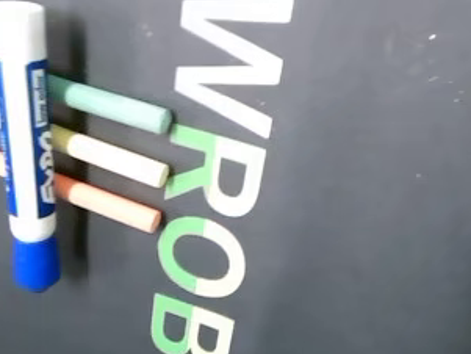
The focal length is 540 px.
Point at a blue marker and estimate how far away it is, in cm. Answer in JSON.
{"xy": [16, 24], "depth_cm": 18.2}
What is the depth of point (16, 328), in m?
0.278
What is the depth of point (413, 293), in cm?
20.9
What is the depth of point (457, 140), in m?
0.182
